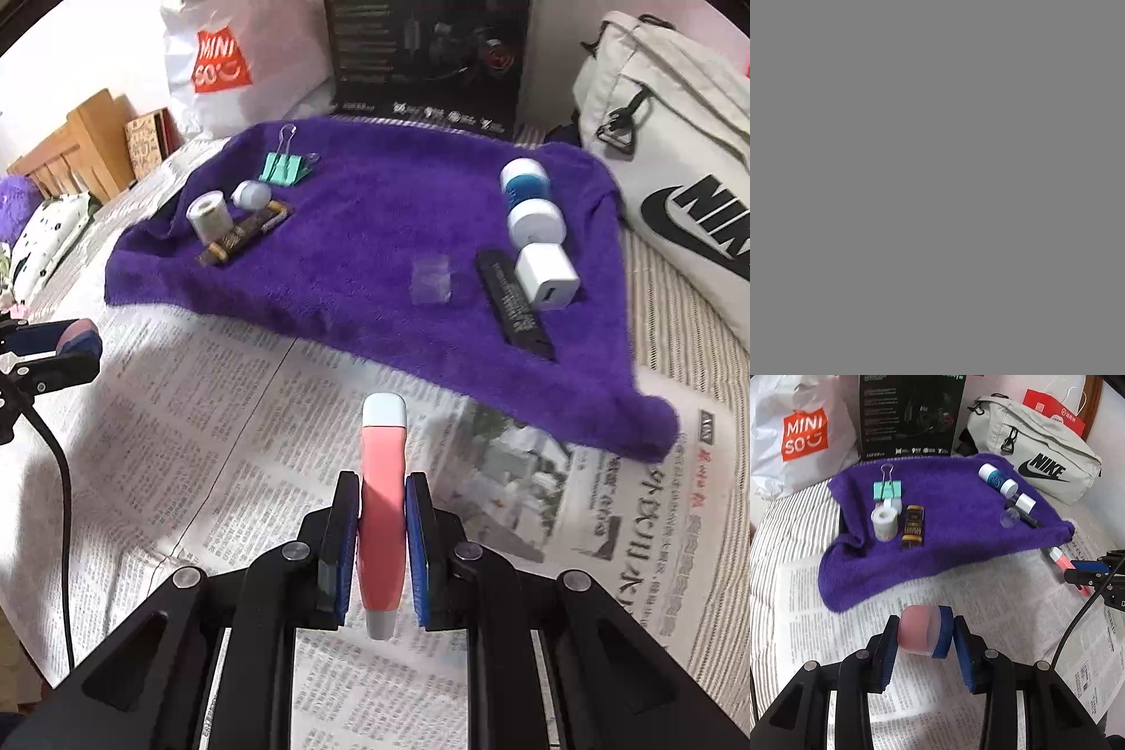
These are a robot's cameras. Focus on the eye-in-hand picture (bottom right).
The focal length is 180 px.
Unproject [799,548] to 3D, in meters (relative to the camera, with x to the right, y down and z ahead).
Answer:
(-0.188, -0.024, 0.188)

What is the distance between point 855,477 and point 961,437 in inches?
13.69

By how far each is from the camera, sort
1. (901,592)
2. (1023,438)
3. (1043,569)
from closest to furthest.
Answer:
1. (901,592)
2. (1043,569)
3. (1023,438)

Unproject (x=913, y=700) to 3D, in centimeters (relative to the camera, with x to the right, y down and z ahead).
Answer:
(-1.8, 11.6, 11.6)

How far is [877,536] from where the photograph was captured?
0.199 metres

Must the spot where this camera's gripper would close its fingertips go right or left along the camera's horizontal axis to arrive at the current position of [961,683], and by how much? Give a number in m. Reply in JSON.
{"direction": "right", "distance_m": 0.031}

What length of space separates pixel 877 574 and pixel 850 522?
8.1 centimetres

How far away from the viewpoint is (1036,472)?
32.8 centimetres

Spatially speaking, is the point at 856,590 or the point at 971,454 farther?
the point at 971,454

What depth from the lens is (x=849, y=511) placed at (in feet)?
0.616

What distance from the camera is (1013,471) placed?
0.316 meters

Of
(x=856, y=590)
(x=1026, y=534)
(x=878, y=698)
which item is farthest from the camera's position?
(x=1026, y=534)

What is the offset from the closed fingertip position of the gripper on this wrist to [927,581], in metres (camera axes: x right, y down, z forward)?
(-0.002, -0.024, 0.060)

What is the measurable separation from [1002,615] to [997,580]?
0.043 m

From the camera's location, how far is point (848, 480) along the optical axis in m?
0.229

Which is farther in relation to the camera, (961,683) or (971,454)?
(971,454)

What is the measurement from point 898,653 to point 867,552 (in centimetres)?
11.4

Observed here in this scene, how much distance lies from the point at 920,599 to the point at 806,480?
312 millimetres

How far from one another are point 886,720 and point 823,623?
4.37 inches

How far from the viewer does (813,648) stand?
0.410 ft

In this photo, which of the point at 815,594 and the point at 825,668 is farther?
the point at 815,594

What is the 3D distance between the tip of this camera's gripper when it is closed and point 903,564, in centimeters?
5.9

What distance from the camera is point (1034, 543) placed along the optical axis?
8.85 inches

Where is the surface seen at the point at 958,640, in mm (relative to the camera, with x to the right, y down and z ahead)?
(13, 45, 95)

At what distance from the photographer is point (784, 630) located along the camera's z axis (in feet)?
0.410

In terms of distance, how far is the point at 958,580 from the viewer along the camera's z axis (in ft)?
0.632

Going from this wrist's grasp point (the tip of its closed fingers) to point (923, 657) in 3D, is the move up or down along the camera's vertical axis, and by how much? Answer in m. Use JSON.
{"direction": "down", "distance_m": 0.040}
